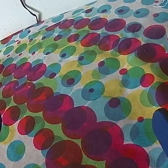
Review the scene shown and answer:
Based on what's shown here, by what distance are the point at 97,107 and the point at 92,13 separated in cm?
17.4

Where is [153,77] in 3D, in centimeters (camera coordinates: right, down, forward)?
(6.5, -0.4, 15.9)

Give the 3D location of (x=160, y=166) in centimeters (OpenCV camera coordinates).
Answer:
(5.4, 6.1, 11.2)

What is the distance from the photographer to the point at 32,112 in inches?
7.54

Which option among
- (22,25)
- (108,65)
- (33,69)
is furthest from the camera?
(22,25)

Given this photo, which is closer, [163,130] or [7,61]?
[163,130]

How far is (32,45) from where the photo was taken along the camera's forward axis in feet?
0.93

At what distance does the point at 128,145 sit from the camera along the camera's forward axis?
133 millimetres

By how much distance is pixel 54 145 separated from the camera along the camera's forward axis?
157mm

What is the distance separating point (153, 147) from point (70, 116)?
0.08 m

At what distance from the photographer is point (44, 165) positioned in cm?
14.6

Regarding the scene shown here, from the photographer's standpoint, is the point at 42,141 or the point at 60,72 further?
the point at 60,72

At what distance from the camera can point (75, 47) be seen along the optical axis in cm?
23.6

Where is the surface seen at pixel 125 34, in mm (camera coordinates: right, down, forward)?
(52, -61, 214)

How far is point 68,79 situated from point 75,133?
0.07 meters

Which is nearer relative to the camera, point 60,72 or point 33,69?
point 60,72

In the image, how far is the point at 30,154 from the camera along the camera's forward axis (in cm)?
15.8

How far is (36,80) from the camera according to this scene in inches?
8.78

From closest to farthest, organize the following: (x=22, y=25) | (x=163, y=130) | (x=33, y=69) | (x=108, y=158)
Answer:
(x=163, y=130) < (x=108, y=158) < (x=33, y=69) < (x=22, y=25)

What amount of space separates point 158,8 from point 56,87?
17.6 centimetres

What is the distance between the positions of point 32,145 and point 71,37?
0.16m

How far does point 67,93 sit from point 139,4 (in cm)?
17.3

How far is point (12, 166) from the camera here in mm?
155
